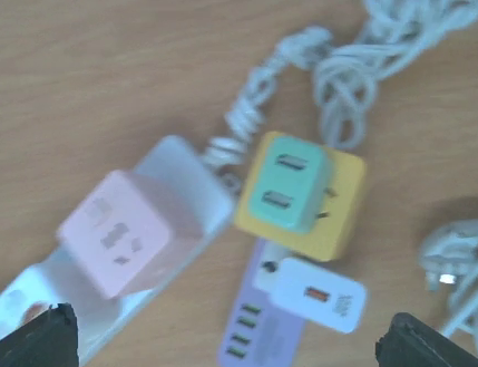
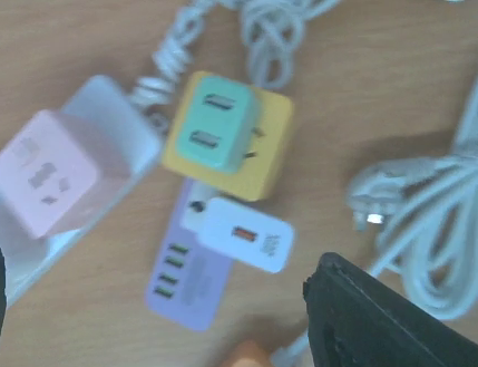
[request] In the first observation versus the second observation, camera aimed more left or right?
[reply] Left
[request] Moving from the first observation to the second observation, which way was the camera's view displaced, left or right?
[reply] Right
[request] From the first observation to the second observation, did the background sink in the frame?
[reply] No
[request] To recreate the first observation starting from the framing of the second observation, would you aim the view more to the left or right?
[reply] Left
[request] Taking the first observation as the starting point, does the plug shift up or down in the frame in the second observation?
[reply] Up
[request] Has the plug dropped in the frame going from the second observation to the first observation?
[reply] Yes
